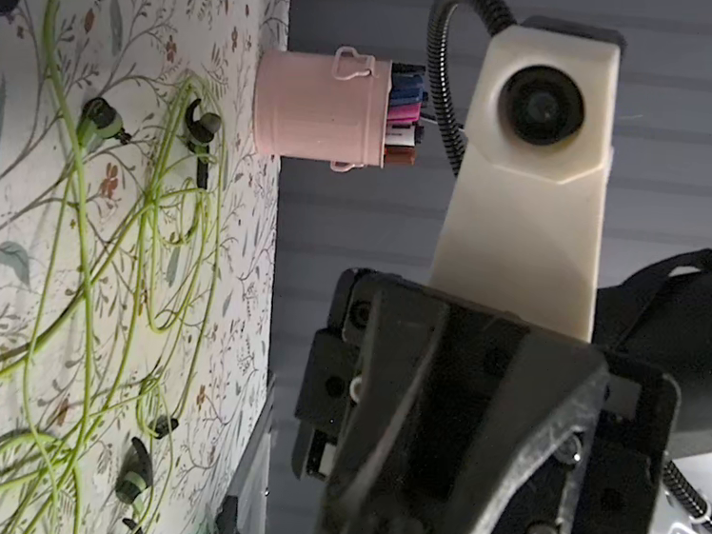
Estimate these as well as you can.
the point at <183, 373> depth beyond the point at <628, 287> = 17.5 centimeters
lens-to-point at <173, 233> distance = 38.8 centimeters
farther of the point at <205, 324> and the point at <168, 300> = the point at <205, 324>
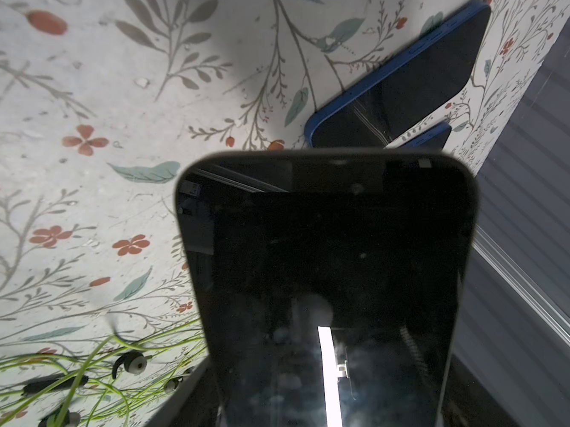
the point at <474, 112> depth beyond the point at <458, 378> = 22.7 centimeters
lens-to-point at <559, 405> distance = 57.5 centimeters
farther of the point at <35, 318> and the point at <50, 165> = the point at <35, 318>
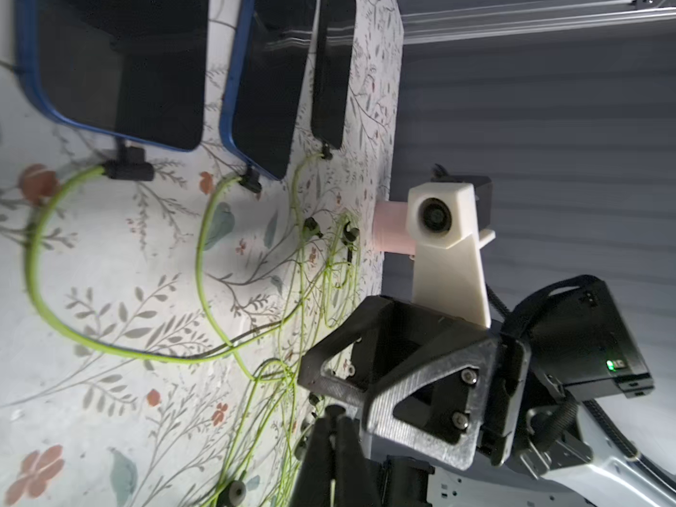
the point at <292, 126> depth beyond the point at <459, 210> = 6.7 centimeters
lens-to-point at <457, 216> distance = 17.5 centimeters
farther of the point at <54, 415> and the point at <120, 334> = the point at <120, 334>
